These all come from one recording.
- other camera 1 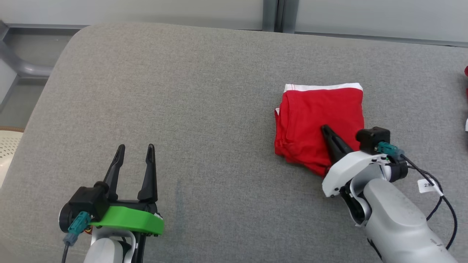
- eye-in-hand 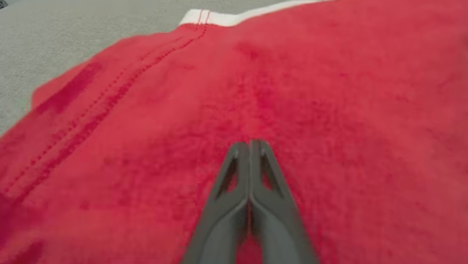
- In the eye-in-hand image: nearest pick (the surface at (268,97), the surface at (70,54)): The surface at (268,97)
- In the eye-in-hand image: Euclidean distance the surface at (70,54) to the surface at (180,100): 20 cm
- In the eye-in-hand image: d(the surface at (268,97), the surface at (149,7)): 25 cm
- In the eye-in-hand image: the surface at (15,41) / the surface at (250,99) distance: 33 cm
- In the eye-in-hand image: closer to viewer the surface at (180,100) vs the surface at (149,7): The surface at (180,100)
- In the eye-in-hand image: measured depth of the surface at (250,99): 12 cm
